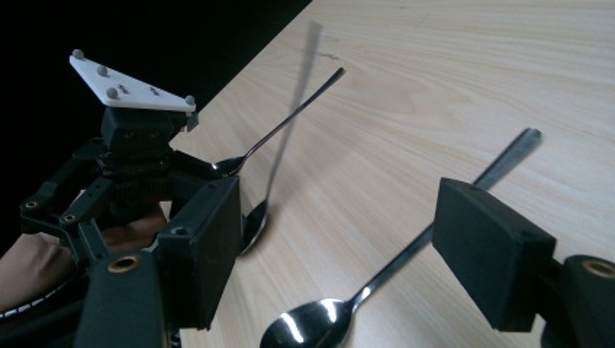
<question>Give me the range from the camera to the small spoon located at (290,119). In cm, please. Reply in plain English.</question>
<answer>From the lens, the small spoon located at (290,119) is about 32.1 cm away.</answer>
<question>between pixel (435,55) and the large spoon located at (277,160) which is further from camera
Reply in plain English.</question>
<answer>Between pixel (435,55) and the large spoon located at (277,160), the more distant from the lens is the large spoon located at (277,160).</answer>
<question>Give me the depth of pixel (437,203). In cm, please. Reply in plain English.</question>
<answer>Seen from the camera, pixel (437,203) lies at a depth of 10.1 cm.</answer>
<question>Along the viewing direction, how far away is pixel (612,219) (cm)? Reply in plain English.</question>
<answer>The distance between the lens and pixel (612,219) is 12.7 cm.</answer>
<question>Distance from pixel (479,273) to the small spoon located at (290,119) (cm)? Reply in plain English.</question>
<answer>The distance from the small spoon located at (290,119) to pixel (479,273) is 26.3 cm.</answer>
<question>distance from the large spoon located at (277,160) to pixel (514,318) (cm)? Reply in plain English.</question>
<answer>The straight-line distance between the large spoon located at (277,160) and pixel (514,318) is 23.8 cm.</answer>
